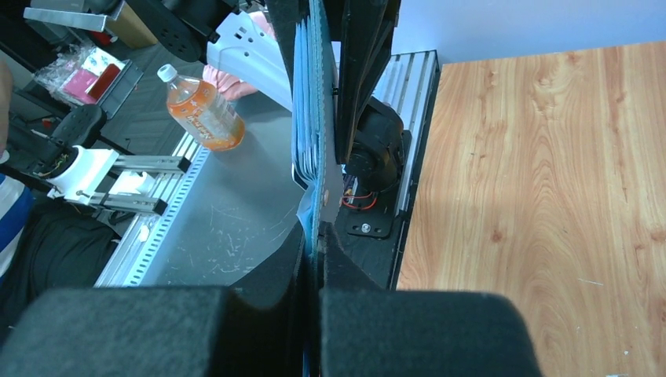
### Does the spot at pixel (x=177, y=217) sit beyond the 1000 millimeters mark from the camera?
No.

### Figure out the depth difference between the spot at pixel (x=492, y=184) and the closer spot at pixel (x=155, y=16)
113 millimeters.

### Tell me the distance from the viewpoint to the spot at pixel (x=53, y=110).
3001 millimeters.

